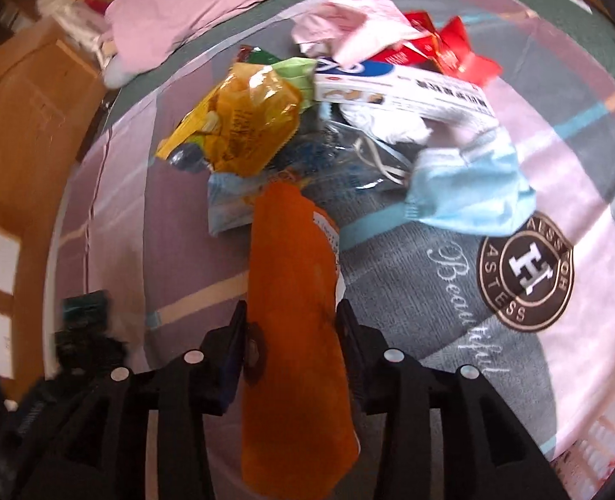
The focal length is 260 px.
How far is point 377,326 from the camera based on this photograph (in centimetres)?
14.3

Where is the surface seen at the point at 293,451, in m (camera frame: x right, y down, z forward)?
(-0.004, 0.077, 0.077)

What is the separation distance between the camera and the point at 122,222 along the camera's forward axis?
25.8 centimetres

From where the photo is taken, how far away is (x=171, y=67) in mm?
406

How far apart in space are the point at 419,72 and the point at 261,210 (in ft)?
0.481

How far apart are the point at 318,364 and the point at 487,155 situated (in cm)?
13.4

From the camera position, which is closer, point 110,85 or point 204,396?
point 204,396

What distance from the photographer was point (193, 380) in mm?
67

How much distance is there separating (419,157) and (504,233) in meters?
0.064

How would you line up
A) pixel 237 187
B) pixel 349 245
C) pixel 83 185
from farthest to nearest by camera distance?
1. pixel 83 185
2. pixel 237 187
3. pixel 349 245

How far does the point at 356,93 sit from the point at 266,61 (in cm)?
12.9

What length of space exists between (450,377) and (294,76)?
8.76 inches

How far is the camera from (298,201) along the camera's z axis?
12.8cm

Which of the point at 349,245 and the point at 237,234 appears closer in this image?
the point at 349,245

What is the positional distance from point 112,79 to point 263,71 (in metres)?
0.741

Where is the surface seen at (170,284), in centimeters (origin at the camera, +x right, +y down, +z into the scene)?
(-11.8, 3.1, 20.2)

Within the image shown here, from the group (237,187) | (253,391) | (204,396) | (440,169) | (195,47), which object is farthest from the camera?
(195,47)

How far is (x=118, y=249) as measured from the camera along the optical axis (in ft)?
0.803

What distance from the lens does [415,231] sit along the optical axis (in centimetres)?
15.1

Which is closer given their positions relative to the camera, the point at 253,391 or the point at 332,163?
the point at 253,391

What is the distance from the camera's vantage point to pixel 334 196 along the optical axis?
17.8cm

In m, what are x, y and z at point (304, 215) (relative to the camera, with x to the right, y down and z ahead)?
(-0.001, -0.016, 0.125)

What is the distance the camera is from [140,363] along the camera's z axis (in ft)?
0.614
